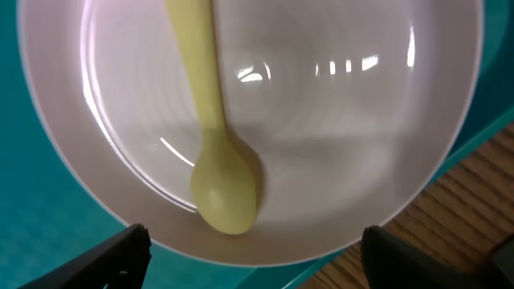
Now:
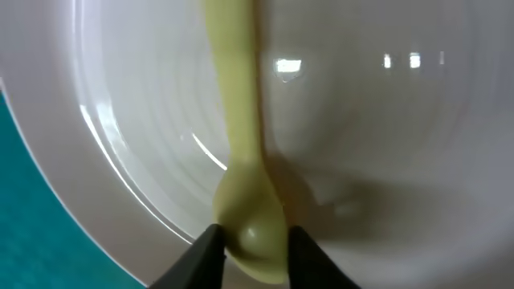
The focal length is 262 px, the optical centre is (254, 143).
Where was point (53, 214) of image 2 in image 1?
[49, 209]
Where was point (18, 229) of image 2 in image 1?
[15, 226]
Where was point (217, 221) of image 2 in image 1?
moved
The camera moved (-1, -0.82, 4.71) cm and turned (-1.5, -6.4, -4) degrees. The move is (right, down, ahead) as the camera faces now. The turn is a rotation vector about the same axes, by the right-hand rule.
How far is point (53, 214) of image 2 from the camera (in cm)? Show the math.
In image 1: (49, 209)
Lens distortion: small
With the camera's turn undone = (49, 209) rotated by (1.5, 6.4, 4) degrees = (90, 185)
Parallax in x = 90 - 53 = 37 px
Pixels from centre = 90 - 254 = -164 px
Depth = (focal length · move right - pixels from centre · move ahead) / parallax = (262 · (-1) - (-164) · 4.71) / 37 = (-262 - (-772.44)) / 37 = 510.44 / 37 = 13.8 cm
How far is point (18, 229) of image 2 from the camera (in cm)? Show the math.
In image 1: (15, 226)
Lens distortion: small
With the camera's turn undone = (15, 226) rotated by (1.5, 6.4, 4) degrees = (61, 197)
Parallax in x = 61 - 18 = 43 px
Pixels from centre = 61 - 254 = -193 px
Depth = (focal length · move right - pixels from centre · move ahead) / parallax = (262 · (-1) - (-193) · 4.71) / 43 = (-262 - (-909.03)) / 43 = 647.03 / 43 = 15.0 cm
